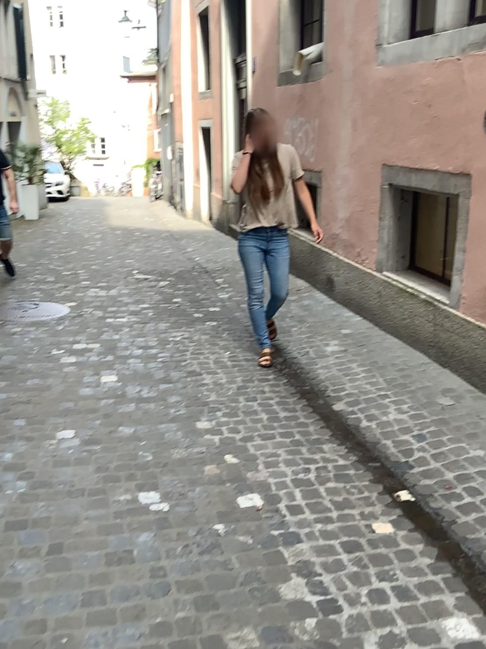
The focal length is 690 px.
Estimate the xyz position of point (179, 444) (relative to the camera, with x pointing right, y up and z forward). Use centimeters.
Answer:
(-32, -60, 341)

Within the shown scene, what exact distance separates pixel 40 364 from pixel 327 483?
2228mm

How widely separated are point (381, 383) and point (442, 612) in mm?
1977

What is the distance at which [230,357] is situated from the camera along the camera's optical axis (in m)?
4.76

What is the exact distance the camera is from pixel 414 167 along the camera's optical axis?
14.4 ft

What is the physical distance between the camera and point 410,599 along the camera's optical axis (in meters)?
2.31

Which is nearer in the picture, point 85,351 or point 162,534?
point 162,534

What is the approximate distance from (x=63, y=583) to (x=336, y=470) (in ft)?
4.53

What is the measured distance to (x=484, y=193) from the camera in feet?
11.9

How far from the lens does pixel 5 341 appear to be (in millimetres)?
4855

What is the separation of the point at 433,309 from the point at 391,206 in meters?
1.04

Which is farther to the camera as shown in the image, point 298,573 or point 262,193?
point 262,193

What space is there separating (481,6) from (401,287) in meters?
1.82

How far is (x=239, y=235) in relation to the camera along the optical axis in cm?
451

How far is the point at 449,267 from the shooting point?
14.3 feet

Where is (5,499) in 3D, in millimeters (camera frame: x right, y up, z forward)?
(-971, -714, 2810)

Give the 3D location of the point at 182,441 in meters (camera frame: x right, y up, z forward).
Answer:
(-0.30, -0.59, 3.45)

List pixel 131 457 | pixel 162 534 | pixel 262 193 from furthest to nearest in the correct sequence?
pixel 262 193 → pixel 131 457 → pixel 162 534

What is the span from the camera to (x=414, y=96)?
429 cm

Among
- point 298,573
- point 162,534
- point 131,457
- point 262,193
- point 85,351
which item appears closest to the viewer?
point 298,573

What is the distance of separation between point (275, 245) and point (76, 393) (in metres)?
1.56

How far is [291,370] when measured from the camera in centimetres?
449

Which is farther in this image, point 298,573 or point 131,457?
point 131,457
